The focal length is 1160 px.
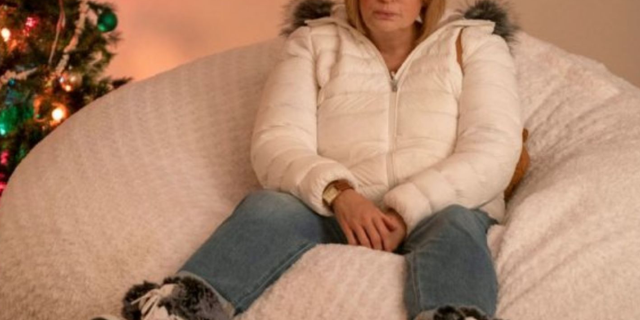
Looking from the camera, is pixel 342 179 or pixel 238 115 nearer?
pixel 342 179

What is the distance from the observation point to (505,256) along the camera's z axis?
194 centimetres

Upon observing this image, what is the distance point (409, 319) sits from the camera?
1790mm

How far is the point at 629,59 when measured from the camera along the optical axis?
353 centimetres

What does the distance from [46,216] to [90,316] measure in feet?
1.00

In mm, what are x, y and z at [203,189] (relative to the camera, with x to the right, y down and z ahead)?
(-235, 59, 2354)

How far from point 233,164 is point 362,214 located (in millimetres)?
500

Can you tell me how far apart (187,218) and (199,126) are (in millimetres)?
410

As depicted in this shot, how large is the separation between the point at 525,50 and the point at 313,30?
537 mm

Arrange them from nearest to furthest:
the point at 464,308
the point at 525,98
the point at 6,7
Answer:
the point at 464,308 → the point at 525,98 → the point at 6,7

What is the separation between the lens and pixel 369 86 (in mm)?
2289

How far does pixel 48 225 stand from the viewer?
2.23 metres

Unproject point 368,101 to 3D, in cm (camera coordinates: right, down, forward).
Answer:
(9, -11, 227)

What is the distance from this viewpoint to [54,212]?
2253mm

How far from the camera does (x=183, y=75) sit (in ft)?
8.83

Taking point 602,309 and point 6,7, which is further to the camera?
point 6,7

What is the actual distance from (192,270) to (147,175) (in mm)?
534

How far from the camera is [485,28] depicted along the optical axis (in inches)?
91.7

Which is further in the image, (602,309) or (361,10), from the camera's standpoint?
(361,10)

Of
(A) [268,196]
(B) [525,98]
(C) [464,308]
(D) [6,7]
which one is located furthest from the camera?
(D) [6,7]

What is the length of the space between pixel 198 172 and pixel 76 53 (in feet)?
3.66

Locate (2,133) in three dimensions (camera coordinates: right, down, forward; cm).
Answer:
(-88, -8, 325)

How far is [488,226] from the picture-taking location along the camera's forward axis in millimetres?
2109
